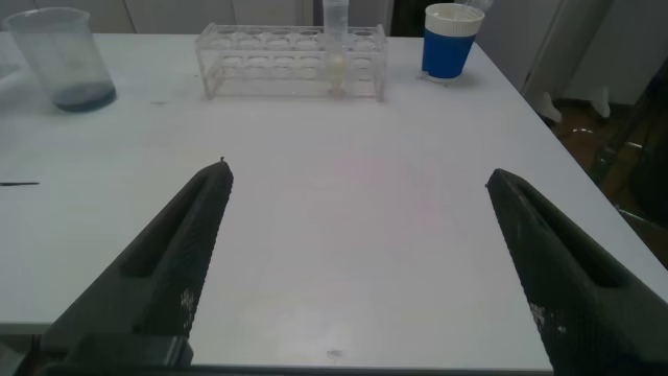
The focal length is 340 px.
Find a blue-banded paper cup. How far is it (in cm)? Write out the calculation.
Position in the image: (453, 21)
Opposite edges: (423, 41), (471, 44)
Apparent span = √((471 − 423)² + (44 − 41)²) = 48 px
Physical span ≈ 6.4 cm
Distance from the camera = focal length × physical span ÷ apparent span = 340 × 6.4 ÷ 48 = 45.3 cm
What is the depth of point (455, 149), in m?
0.375
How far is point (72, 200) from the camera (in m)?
0.313
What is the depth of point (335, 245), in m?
0.276
